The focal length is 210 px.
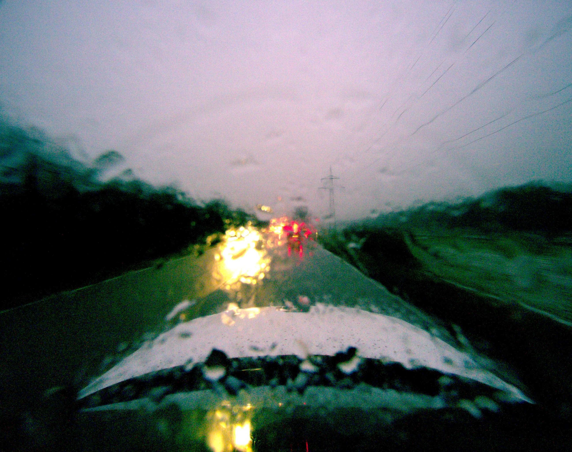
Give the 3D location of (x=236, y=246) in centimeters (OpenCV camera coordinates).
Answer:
(-417, 166, 1665)

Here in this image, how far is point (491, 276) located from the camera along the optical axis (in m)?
18.4

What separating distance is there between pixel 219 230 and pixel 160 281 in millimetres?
25078

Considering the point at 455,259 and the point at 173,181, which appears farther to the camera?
the point at 455,259

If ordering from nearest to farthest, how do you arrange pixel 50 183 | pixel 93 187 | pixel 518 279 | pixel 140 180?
pixel 50 183, pixel 93 187, pixel 140 180, pixel 518 279

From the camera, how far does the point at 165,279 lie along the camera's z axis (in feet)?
21.0

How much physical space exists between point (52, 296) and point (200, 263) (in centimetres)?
430

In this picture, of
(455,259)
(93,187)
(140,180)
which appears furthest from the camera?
(455,259)

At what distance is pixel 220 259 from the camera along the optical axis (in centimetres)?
994

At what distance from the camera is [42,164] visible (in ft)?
31.6

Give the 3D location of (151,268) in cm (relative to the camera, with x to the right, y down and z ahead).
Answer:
(-539, 170, 832)

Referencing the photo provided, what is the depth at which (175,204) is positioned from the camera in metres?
20.6

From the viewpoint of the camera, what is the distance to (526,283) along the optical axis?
634 inches

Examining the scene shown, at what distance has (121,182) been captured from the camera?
14.0 m

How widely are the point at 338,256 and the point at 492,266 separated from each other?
22.0 meters

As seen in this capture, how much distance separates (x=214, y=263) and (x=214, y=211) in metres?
21.0

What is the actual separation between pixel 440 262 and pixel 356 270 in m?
24.3

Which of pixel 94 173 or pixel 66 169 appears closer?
pixel 66 169

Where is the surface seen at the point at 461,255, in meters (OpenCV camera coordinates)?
(23.71, 4.28, 29.67)

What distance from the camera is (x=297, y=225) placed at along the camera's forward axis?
20.8 meters

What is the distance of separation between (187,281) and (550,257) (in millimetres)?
40641

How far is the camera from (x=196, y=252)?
1325 cm

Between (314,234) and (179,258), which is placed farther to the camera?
(314,234)
